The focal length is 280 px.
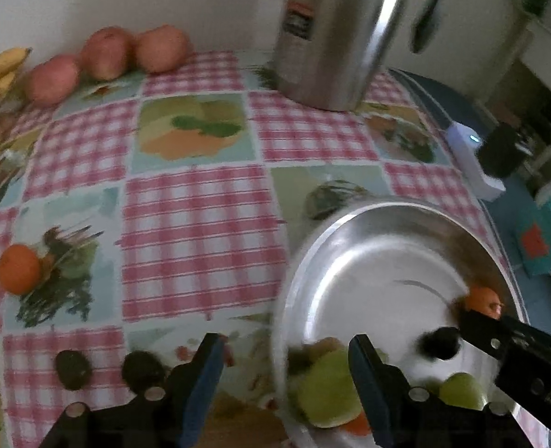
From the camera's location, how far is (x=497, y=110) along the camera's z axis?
0.437 meters

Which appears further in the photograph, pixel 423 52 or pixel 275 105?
pixel 423 52

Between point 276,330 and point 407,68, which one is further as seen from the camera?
point 407,68

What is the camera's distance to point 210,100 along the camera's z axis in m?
0.290

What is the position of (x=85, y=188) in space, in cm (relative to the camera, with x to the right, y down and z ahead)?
(-16.8, -3.8, 21.1)

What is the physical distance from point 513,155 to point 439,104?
207 mm

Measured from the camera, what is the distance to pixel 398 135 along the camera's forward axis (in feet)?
1.028

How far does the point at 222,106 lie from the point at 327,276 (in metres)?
0.210

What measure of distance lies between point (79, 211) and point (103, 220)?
0.098ft

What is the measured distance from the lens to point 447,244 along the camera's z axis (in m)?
0.223

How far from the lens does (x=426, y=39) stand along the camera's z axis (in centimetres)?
19.5

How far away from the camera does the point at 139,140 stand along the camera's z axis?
24.5cm

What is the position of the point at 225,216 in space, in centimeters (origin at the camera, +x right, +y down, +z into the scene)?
(-3.9, -0.6, 21.7)

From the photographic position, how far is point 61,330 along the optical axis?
150mm

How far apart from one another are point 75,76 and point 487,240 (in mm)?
546

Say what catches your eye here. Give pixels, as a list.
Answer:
- orange [18,268]

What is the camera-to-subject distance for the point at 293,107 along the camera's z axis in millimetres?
305

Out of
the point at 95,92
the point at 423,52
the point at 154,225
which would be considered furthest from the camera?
the point at 423,52
